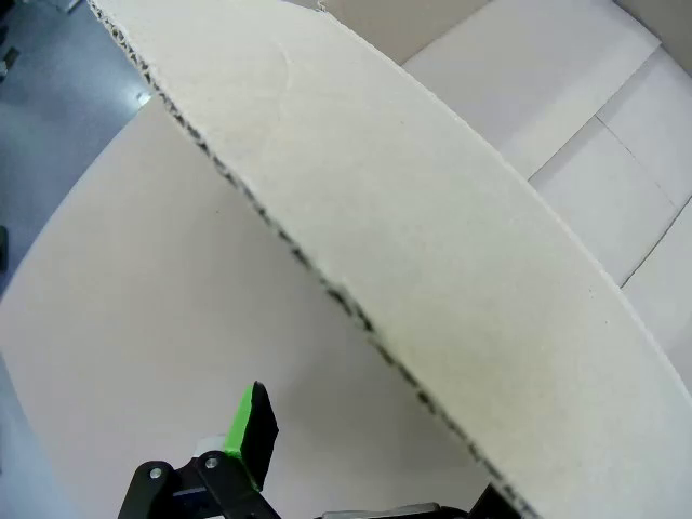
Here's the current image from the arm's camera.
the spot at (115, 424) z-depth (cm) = 27.9
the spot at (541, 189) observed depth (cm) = 23.1
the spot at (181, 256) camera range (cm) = 28.1
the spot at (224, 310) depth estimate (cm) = 26.8
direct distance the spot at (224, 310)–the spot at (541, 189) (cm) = 23.2
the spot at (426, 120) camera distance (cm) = 14.2
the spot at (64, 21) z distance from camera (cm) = 179.4
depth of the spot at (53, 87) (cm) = 166.7
